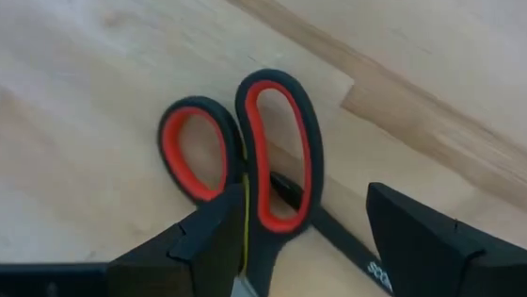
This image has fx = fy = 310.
Operator: Imagine looking back at the camera from the far side of the scene. Would the dark pen at (343, 248) be on your right or left compared to the red-handled scissors at (257, 158)?
Robot: left
Operator: Pushing a blind up over this picture from the bottom, which disappears first: the red-handled scissors at (257, 158) or the dark pen at (343, 248)?
Robot: the dark pen
Operator: If the robot pushed the dark pen at (343, 248) sideways toward the red-handled scissors at (257, 158), would it push to the left or right, as seen by the camera?
Robot: left
